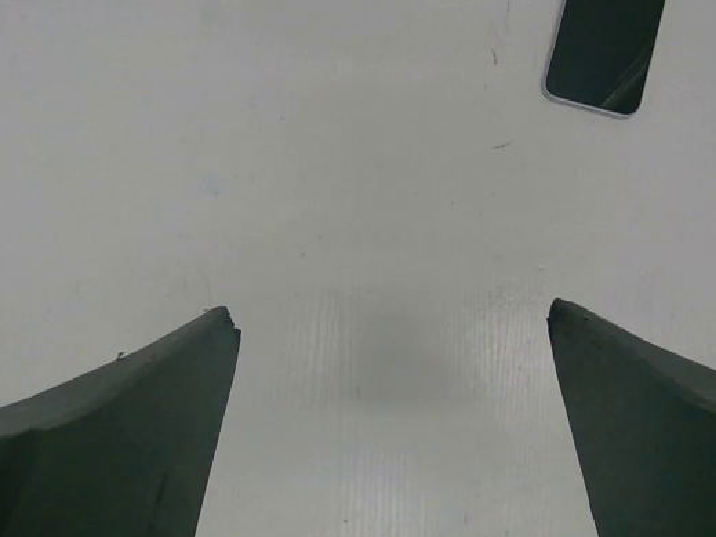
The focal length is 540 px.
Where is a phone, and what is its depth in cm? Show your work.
Location: (603, 50)
Edge pixels: (564, 5), (658, 28)
Span in pixels = sqrt((658 - 564)^2 + (28 - 5)^2) = 97 px
Actual span: about 7.0 cm
Depth = focal length * actual span / span in pixels = 540 * 7.0 / 97 = 39.0 cm
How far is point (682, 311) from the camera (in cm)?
36.3
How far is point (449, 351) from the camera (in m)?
0.36
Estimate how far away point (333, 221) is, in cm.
37.7
